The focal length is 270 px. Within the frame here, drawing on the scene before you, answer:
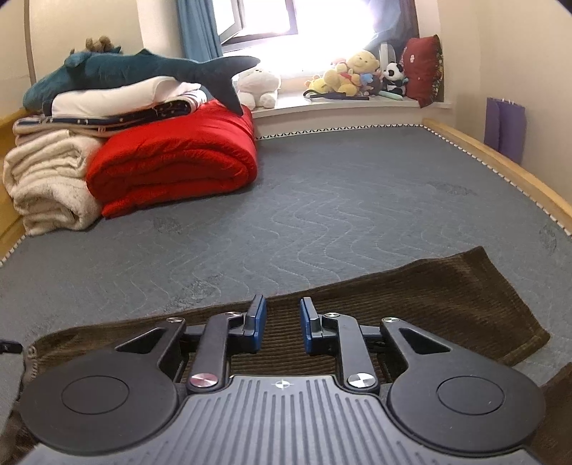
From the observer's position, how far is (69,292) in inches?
19.46

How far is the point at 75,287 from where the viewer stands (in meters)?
0.510

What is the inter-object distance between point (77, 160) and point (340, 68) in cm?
128.7

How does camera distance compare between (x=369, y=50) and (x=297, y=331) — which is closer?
(x=297, y=331)

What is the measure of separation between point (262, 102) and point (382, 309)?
1.101m

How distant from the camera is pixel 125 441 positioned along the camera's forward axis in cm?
3.3

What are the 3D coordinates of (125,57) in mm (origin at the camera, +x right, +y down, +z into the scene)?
(-591, -677, 687)

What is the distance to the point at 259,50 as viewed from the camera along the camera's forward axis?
1569mm

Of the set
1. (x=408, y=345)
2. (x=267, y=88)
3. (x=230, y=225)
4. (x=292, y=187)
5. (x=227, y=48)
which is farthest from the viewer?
(x=227, y=48)

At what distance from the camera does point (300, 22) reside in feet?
4.774

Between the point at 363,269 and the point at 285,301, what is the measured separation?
14.8 centimetres

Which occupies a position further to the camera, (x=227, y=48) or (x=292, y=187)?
(x=227, y=48)

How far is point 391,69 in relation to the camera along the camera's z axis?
111.5cm

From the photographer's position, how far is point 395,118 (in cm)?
113.4

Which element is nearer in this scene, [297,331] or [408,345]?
[408,345]

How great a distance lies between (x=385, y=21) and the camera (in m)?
1.128

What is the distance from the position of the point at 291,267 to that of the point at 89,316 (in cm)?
43.2

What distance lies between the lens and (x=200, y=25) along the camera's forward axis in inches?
48.84

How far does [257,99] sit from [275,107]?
9.6cm

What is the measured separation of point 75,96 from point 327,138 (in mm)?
1059

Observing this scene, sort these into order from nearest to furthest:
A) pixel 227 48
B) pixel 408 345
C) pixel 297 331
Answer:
pixel 408 345 → pixel 297 331 → pixel 227 48

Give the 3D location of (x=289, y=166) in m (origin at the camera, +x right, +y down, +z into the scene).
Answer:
(0.015, -0.245, 0.878)

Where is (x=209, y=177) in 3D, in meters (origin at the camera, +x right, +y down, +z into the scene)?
(-0.214, -0.178, 0.732)
